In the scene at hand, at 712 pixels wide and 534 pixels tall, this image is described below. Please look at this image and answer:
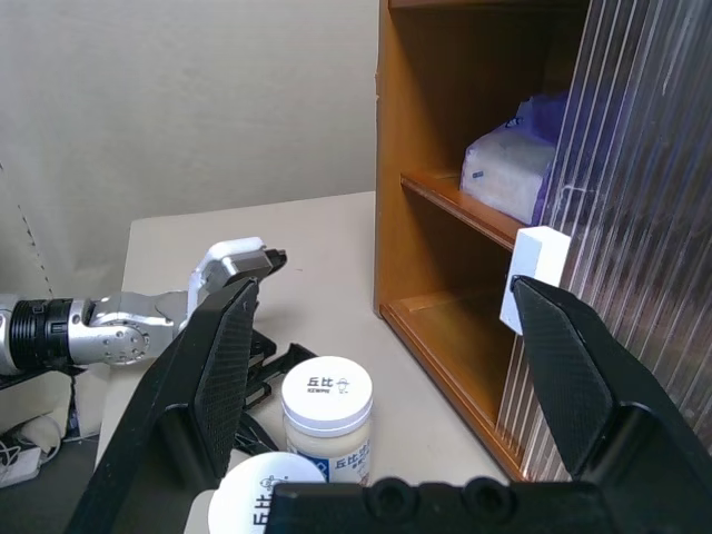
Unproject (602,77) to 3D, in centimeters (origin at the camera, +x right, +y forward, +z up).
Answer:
(10.7, 18.3, 7.9)

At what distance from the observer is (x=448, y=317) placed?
433mm

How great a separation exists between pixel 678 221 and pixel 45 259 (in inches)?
46.88

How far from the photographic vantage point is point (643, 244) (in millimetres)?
183

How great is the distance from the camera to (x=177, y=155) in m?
1.00

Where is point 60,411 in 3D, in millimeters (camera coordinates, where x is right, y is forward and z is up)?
(-761, 1135, -387)

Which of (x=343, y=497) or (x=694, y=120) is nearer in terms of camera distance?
(x=343, y=497)

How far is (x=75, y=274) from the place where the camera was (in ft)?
3.47

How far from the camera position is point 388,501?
6.3 centimetres

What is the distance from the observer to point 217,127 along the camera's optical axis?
100.4 centimetres

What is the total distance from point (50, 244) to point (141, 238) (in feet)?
1.78

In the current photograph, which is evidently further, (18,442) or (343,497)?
(18,442)

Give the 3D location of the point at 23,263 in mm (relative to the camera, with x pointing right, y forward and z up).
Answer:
(-752, 996, 2)

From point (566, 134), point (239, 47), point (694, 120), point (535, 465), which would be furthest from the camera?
point (239, 47)

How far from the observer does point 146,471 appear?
61mm

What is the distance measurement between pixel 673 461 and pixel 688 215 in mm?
143

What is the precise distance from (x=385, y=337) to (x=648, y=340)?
26.4 cm

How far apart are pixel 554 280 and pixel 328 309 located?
0.29m

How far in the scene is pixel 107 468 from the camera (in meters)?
0.06

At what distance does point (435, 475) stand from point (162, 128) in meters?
0.93

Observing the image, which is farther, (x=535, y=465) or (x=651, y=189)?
(x=535, y=465)

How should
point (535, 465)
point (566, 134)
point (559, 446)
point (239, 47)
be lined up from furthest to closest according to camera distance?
point (239, 47)
point (535, 465)
point (566, 134)
point (559, 446)

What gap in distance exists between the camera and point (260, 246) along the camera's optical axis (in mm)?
321
